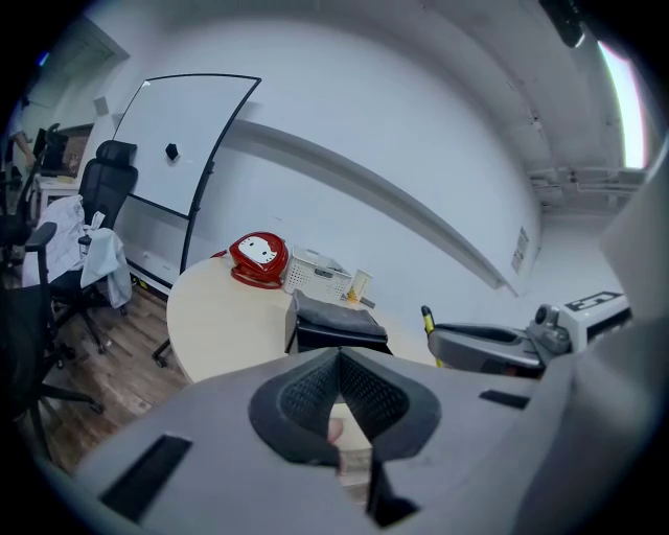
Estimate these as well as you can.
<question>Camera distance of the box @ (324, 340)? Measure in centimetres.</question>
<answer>31.5cm</answer>
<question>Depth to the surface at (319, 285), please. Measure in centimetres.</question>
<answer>57.7cm</answer>
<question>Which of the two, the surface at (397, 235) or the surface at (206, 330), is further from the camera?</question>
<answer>The surface at (397, 235)</answer>
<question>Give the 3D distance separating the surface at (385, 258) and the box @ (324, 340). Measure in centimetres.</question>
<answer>95.9cm</answer>
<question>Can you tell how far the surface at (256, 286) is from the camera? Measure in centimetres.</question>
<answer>50.6cm</answer>
